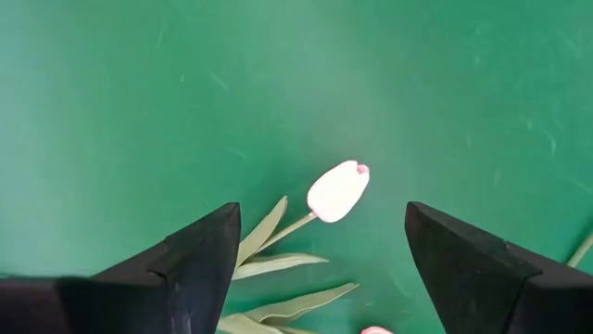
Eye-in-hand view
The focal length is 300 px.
<question>Estimate the real-world distance between the tulip at column 337, row 190 and the spot at pixel column 481, row 79.</question>
<answer>They're about 147 mm apart.</answer>
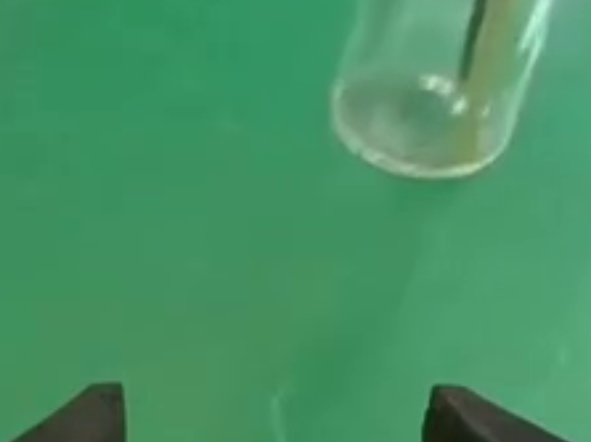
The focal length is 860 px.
<question>Estimate the real-world distance between the spot at pixel column 549, row 228 and the spot at pixel column 571, row 205.</question>
<answer>They're about 15 mm apart.</answer>
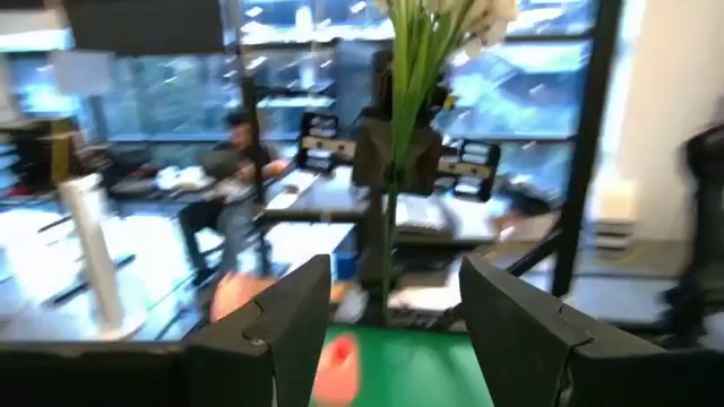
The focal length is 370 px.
<question>Estimate the real-world distance between the spot at pixel column 705, row 219 and the loose pink flower at column 335, row 362.</question>
<answer>They're about 721 mm apart.</answer>
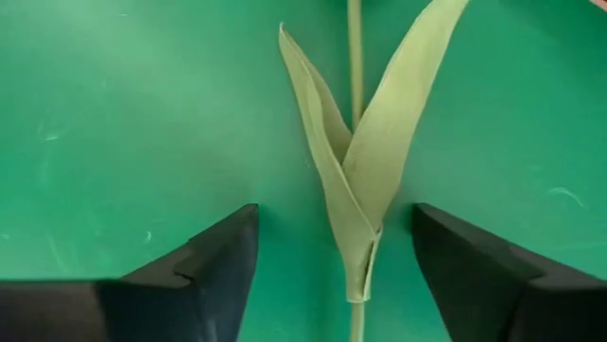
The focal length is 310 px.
<question>Estimate the real-world distance between the tulip stem at column 356, row 57 and the spot at pixel column 487, row 179.</question>
<answer>They're about 61 mm apart.</answer>
